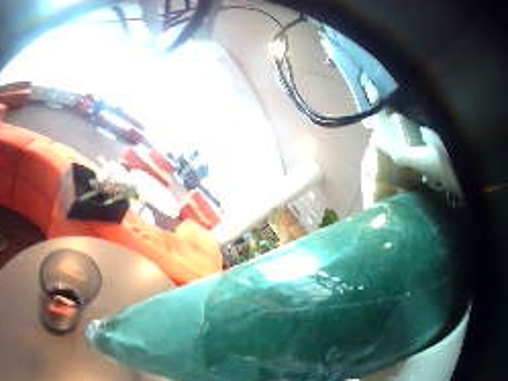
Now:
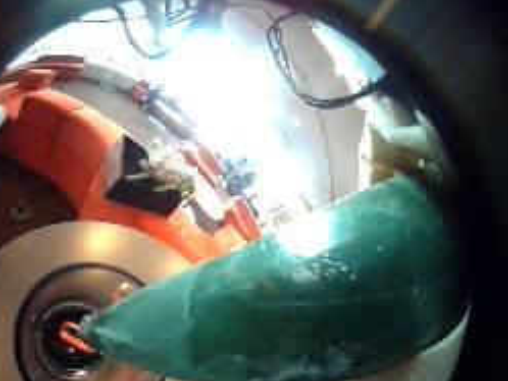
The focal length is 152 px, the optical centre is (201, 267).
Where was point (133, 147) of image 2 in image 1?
[81, 171]
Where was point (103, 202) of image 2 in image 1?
[65, 222]
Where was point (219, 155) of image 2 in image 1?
[171, 154]
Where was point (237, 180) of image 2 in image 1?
[192, 174]
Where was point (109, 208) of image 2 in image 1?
[71, 226]
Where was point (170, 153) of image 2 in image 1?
[114, 170]
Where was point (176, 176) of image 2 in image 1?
[122, 187]
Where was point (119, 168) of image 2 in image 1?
[73, 190]
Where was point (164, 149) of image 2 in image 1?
[108, 166]
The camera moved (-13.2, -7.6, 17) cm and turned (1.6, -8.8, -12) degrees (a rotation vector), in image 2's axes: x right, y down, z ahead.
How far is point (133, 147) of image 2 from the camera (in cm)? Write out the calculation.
In image 1: (81, 171)
Lens distortion: too large to triangulate
Depth ≈ 64.6 cm
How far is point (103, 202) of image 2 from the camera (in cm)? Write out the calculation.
In image 1: (65, 222)
Lens distortion: too large to triangulate
Depth ≈ 53.9 cm
